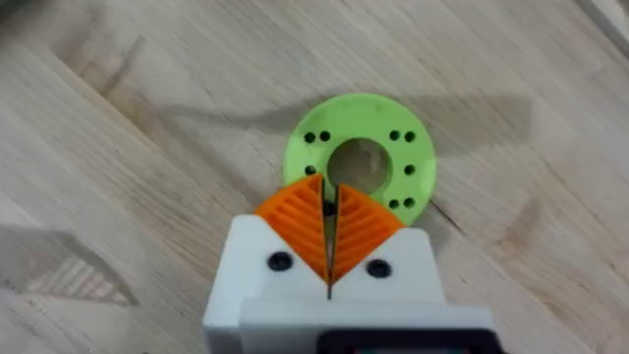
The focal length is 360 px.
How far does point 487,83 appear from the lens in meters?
0.223

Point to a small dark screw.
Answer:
(329, 206)

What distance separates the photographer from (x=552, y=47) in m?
0.221

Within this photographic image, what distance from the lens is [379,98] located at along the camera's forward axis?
203 millimetres

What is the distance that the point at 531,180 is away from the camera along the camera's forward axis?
0.227 metres

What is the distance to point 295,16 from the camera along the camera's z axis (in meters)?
0.221

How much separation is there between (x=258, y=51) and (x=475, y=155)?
0.492 feet

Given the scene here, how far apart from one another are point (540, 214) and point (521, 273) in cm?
4.0

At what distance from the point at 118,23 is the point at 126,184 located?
3.95 inches

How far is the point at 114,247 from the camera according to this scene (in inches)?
9.15

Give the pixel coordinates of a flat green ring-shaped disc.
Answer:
(361,158)

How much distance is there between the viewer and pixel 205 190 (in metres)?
0.229

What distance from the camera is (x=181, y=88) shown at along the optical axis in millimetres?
224

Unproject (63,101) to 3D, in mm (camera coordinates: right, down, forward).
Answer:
(-161, -44, 226)

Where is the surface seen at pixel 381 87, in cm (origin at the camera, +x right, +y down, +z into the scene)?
(3.9, -5.3, 22.3)

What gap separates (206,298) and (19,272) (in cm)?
12.5
